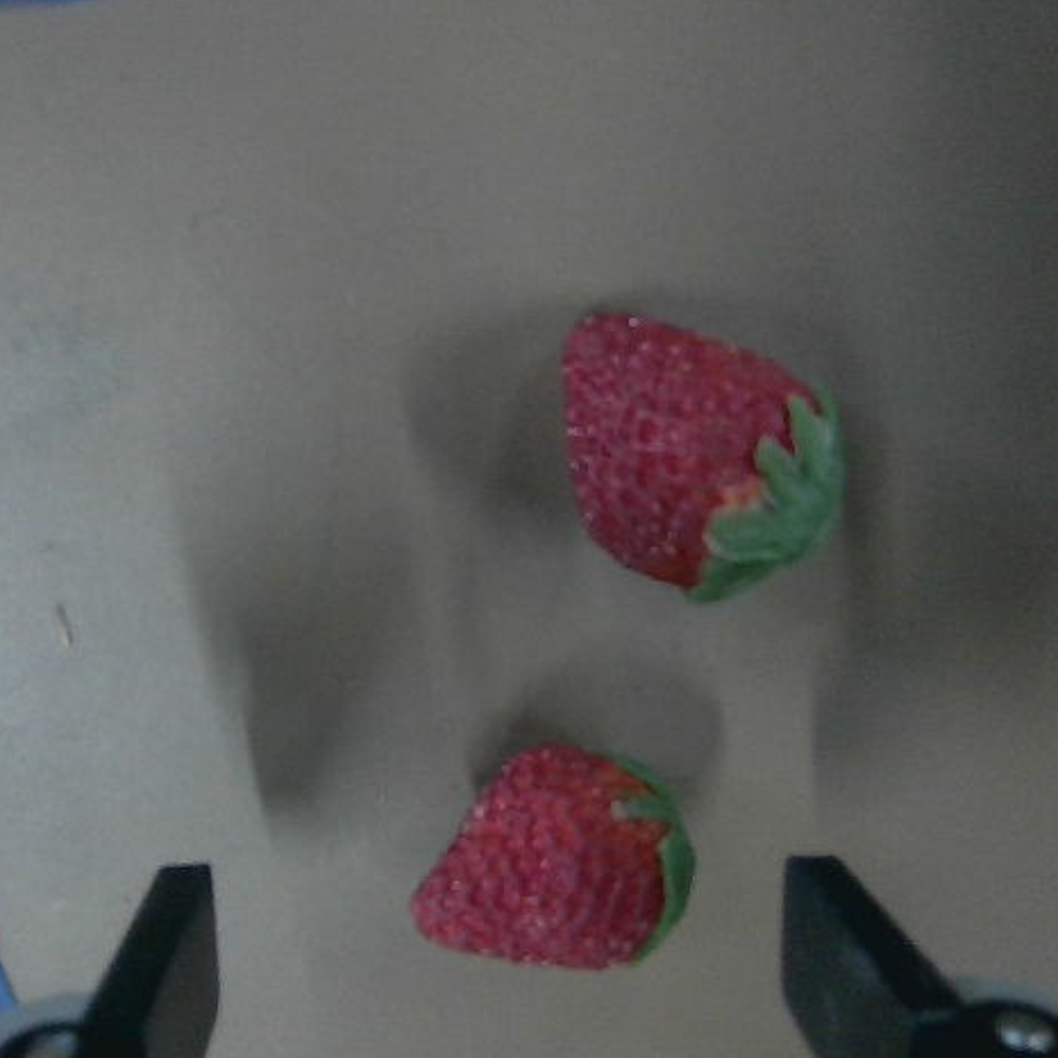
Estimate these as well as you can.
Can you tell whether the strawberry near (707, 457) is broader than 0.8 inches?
Yes
